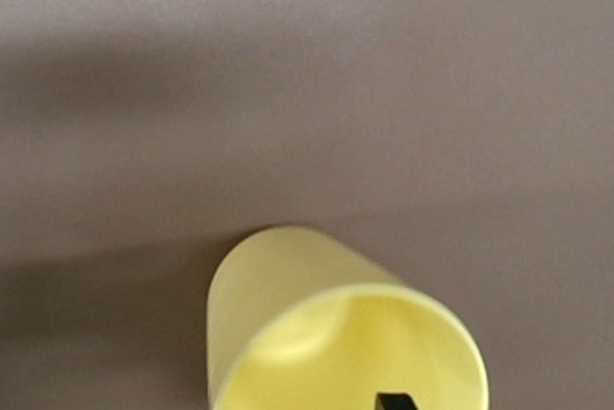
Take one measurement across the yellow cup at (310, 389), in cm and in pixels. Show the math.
True span ≈ 7.7 cm
Edges: (210, 389), (487, 389)
Span in the image = 487 − 210 = 277 px
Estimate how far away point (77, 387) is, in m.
0.264
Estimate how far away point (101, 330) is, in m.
0.261
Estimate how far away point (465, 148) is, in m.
0.271
